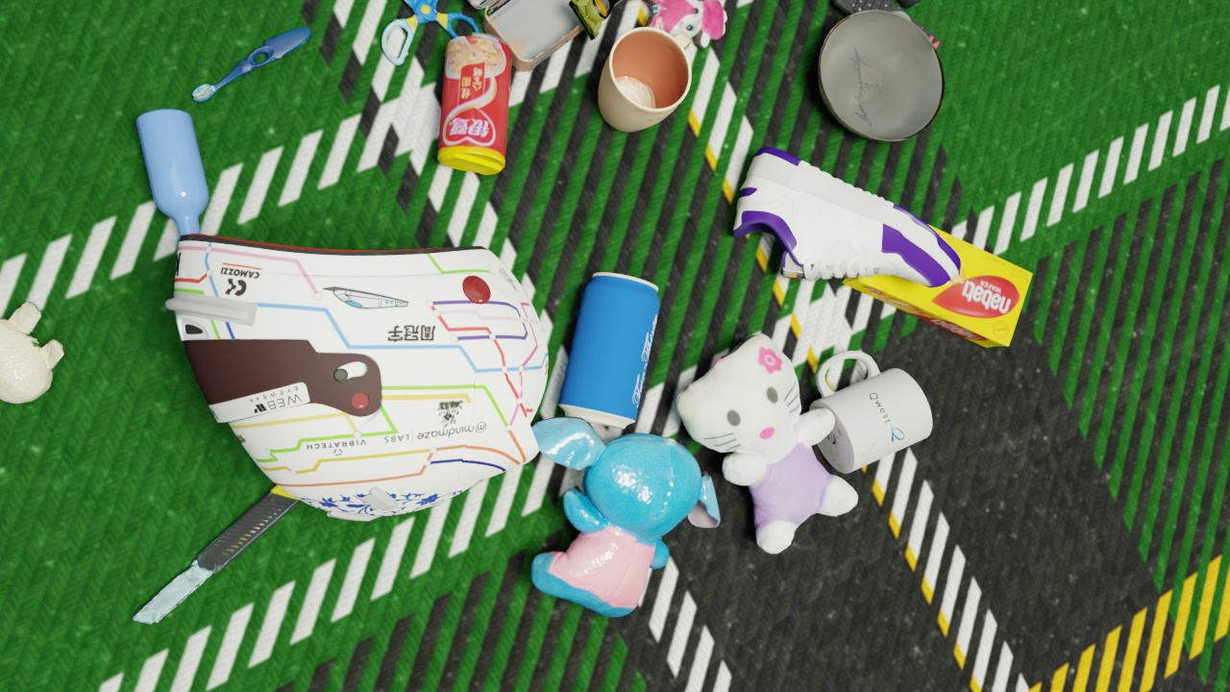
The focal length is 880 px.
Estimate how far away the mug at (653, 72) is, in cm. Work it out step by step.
Edge pixels: (641, 27), (641, 130)
Actual span ≈ 10.6 cm
Span in the image = 130 - 27 = 103 px
Depth = focal length * actual span / span in the image = 880 * 10.6 / 103 = 90.6 cm
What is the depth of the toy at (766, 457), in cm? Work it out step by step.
Edge pixels: (740, 344), (844, 514)
Actual span ≈ 20.7 cm
Span in the image = sqrt((844 - 740)^2 + (514 - 344)^2) = 199 px
Depth = focal length * actual span / span in the image = 880 * 20.7 / 199 = 91.5 cm
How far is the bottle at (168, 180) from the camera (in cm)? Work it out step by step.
Edge pixels: (161, 109), (189, 234)
Actual span ≈ 12.0 cm
Span in the image = sqrt((189 - 161)^2 + (234 - 109)^2) = 128 px
Depth = focal length * actual span / span in the image = 880 * 12.0 / 128 = 82.5 cm
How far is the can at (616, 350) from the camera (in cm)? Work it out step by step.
Edge pixels: (627, 275), (594, 424)
Actual span ≈ 15.4 cm
Span in the image = sqrt((627 - 594)^2 + (424 - 275)^2) = 153 px
Depth = focal length * actual span / span in the image = 880 * 15.4 / 153 = 88.6 cm
